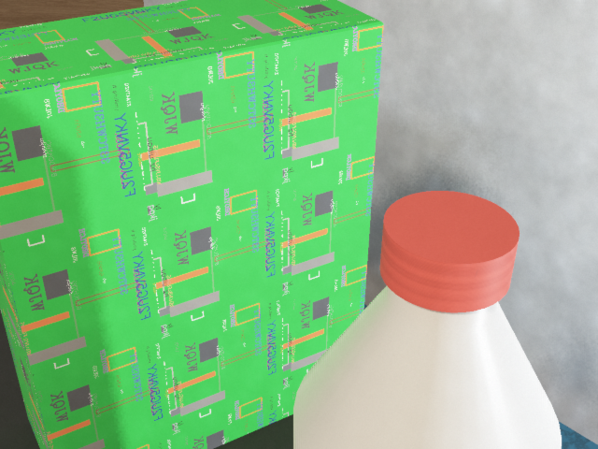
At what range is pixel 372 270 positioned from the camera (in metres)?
1.126

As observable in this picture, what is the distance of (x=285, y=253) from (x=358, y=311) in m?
0.064

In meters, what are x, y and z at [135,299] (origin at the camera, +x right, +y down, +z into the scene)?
(-0.064, 0.029, 0.305)

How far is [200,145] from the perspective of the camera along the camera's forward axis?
11.27 inches

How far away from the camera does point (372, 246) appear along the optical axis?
43.55 inches

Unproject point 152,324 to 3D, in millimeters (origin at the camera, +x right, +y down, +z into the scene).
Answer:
(-59, 40, 315)

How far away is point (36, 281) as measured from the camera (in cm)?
27.8

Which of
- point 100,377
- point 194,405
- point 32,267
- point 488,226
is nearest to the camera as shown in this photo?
point 488,226

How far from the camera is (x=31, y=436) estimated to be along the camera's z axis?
0.378 metres

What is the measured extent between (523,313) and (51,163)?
78.8 cm

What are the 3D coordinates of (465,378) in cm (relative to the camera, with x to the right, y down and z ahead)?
(3.8, 3.5, 17.6)

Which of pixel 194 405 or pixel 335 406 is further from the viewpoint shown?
pixel 194 405

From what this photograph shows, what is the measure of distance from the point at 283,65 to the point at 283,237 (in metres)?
0.076

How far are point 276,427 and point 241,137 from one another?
16.1cm

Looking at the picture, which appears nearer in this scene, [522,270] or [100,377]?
[100,377]

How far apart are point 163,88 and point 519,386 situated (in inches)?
6.08

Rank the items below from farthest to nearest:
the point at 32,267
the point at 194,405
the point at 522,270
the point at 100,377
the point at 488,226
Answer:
the point at 522,270, the point at 194,405, the point at 100,377, the point at 32,267, the point at 488,226

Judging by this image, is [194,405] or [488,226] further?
[194,405]

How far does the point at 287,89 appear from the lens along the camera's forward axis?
0.294m

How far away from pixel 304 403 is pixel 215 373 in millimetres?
151

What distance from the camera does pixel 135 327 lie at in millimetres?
312

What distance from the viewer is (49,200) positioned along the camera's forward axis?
0.266 meters

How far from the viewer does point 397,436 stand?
0.585 ft
